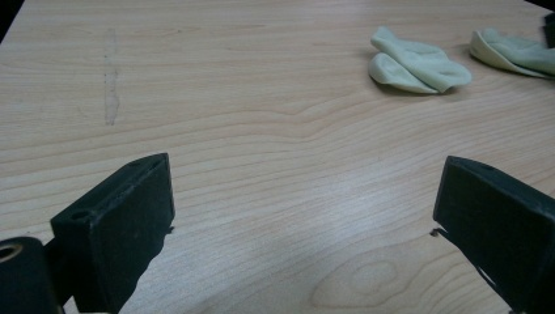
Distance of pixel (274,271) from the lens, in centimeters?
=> 12.6 cm from the camera.
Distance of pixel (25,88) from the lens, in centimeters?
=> 20.1 cm from the camera.
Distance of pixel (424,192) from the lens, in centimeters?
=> 16.7 cm from the camera.
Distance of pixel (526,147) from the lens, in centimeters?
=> 21.1 cm from the camera.
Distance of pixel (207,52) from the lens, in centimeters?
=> 26.4 cm from the camera.
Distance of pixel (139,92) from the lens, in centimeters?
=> 21.0 cm from the camera.
